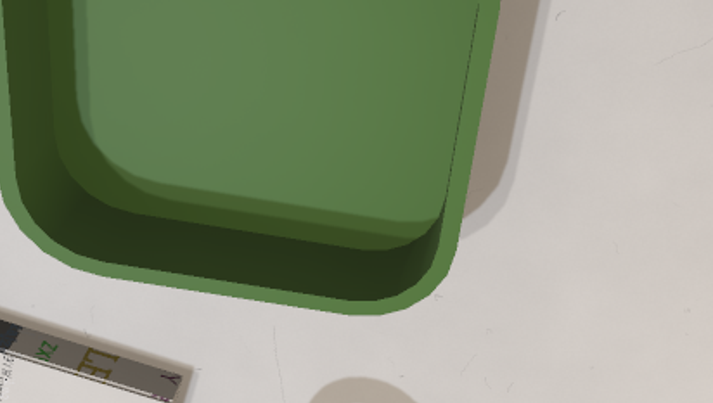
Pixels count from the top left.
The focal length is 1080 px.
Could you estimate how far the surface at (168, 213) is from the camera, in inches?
From the lens, the surface at (168, 213) is about 12.4 in away.

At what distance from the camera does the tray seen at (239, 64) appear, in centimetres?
In this image, the depth of the tray seen at (239, 64) is roughly 28.9 cm.

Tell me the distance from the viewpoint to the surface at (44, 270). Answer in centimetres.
Along the camera's viewing axis, the surface at (44, 270) is 33.5 cm out.

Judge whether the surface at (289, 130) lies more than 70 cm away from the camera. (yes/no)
no

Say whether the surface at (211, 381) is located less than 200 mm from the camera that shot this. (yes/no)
no

